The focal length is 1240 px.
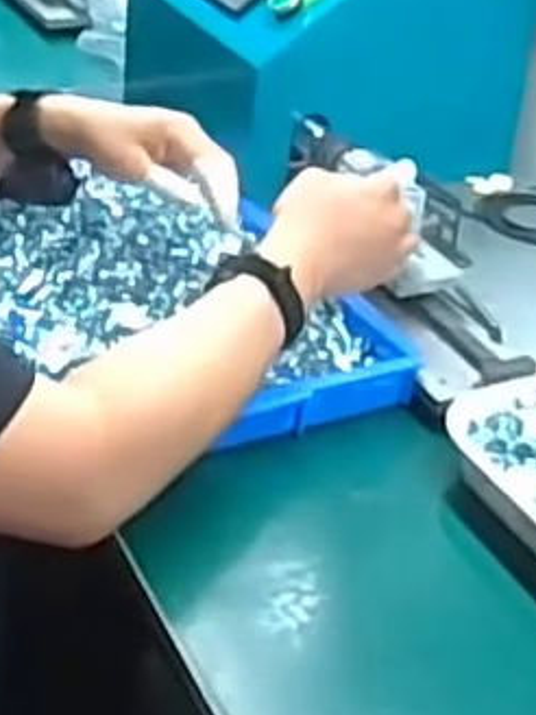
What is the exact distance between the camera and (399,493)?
0.84 m

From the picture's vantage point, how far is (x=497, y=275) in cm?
104.4

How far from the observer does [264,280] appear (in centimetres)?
82.3

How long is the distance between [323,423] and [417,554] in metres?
0.12

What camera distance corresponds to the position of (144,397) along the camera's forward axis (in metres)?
0.71

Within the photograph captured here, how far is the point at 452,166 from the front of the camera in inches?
46.97

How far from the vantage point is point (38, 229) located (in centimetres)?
102.8

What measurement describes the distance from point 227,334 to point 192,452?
7.4cm

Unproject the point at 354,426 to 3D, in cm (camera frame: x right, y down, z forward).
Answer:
(6.1, 4.7, 89.5)

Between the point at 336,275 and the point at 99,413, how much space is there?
25.6cm

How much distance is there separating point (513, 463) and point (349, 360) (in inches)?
5.68

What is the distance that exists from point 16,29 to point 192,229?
59.9 cm

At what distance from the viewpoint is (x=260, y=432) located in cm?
84.2

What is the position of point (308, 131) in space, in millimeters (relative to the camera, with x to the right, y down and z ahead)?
(35, -196, 1070)

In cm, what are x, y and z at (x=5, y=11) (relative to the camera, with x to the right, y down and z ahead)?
(-33.5, -43.9, 153.7)

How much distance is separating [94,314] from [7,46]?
68.5 cm

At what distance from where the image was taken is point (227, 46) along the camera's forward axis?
106.7 centimetres

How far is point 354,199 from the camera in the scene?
34.66 inches
